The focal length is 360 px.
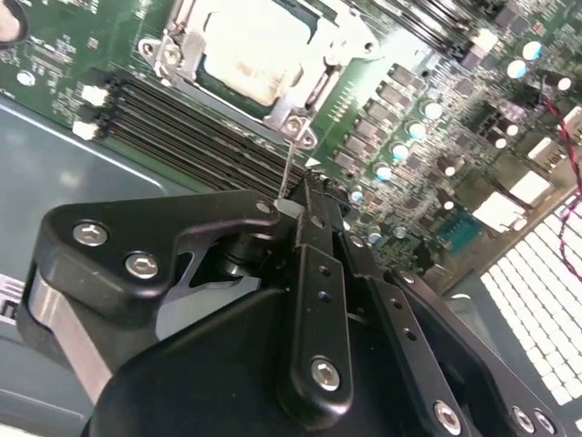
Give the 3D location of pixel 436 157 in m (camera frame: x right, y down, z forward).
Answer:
(0.083, -0.033, 0.204)

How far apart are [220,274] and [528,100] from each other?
0.170m

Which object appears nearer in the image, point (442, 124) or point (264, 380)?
point (264, 380)

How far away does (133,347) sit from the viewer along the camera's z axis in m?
0.066

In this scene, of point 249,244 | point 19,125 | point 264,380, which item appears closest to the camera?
point 264,380

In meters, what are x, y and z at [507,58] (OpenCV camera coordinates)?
(0.107, -0.077, 0.175)

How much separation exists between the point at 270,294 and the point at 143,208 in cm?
3.6

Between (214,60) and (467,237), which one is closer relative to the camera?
(214,60)

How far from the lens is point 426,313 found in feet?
0.340

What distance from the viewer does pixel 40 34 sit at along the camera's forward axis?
0.177 metres

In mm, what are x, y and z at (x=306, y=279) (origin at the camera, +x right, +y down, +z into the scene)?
(4, 15, 85)

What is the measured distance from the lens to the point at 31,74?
18.7 cm

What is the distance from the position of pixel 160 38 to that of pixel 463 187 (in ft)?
0.594

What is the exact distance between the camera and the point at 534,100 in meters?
0.169

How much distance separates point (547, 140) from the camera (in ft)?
0.593

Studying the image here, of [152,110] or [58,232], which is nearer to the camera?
[58,232]

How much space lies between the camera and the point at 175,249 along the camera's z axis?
7.8 cm

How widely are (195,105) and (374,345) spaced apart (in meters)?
0.156

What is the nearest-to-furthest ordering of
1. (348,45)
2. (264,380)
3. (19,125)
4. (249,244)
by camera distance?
(264,380)
(249,244)
(348,45)
(19,125)

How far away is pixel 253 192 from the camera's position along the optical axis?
0.375ft

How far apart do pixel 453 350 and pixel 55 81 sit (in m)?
0.220

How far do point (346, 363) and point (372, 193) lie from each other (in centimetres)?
15.8

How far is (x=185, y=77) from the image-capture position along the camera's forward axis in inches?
7.08
